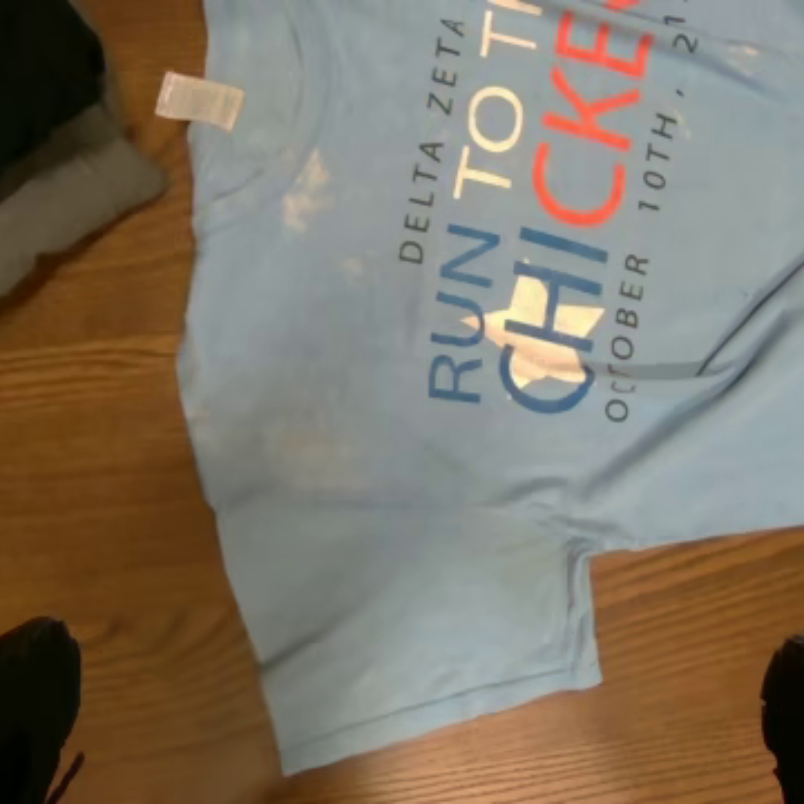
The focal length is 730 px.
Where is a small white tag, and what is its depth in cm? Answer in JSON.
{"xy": [204, 101], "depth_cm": 41.4}
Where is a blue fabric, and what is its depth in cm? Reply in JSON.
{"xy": [671, 280], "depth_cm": 44.8}
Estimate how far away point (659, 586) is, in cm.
45.4
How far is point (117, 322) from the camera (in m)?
0.414
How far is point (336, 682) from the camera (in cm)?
43.4
